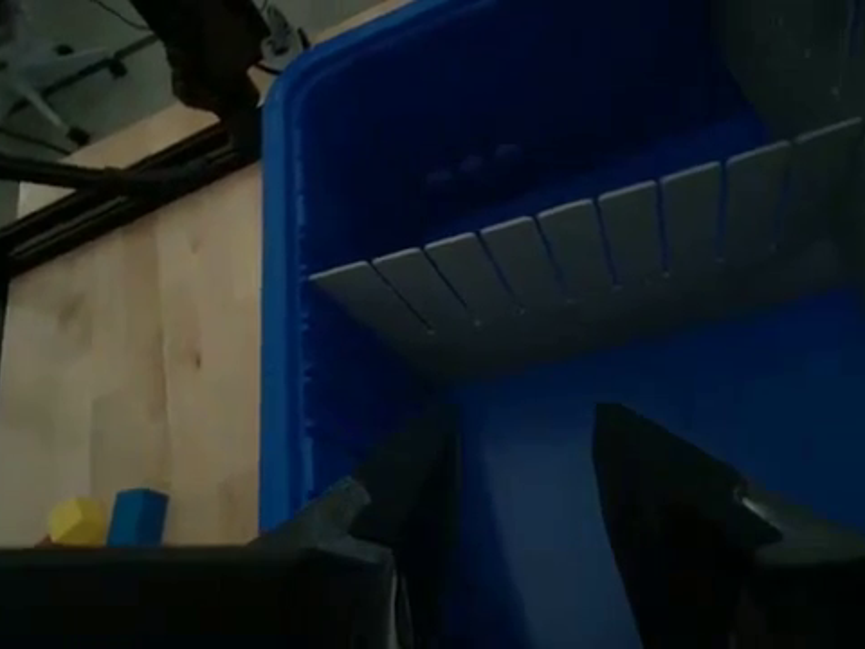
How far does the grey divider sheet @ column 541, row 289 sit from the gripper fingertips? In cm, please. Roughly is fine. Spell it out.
Twenty-two centimetres

